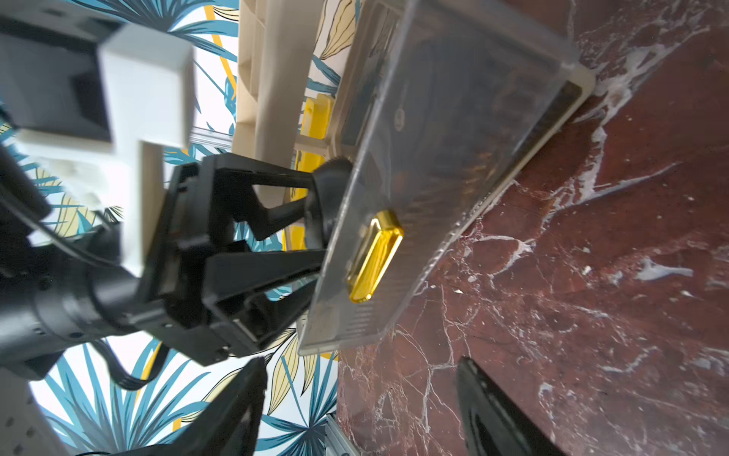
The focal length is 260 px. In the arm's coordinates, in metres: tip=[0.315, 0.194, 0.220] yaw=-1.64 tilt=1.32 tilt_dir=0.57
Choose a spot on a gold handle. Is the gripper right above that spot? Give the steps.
Gold handle: at (374, 257)
Where the gripper would land: (654, 363)
Gap right in the picture ≈ 0.002 m
Gap up in the picture ≈ 0.040 m
Picture right, in the arm's axes = (cos(yaw), sin(yaw)) = (cos(-1.64), sin(-1.64)) = (-0.069, -0.998)
Picture up, in the arm's axes = (-sin(yaw), cos(yaw)) = (0.998, -0.069)
Move = gap right × picture right + gap up × picture up = 0.002 × (-0.069, -0.998) + 0.040 × (0.998, -0.069) = (0.040, -0.005) m
Target = tip + move = (0.315, 0.194) + (0.040, -0.005) = (0.355, 0.189) m
Length of the move = √(0.040² + (-0.005)²) = 0.040 m
Lined up (within 0.02 m)? 0.040 ≥ 0.02, so no
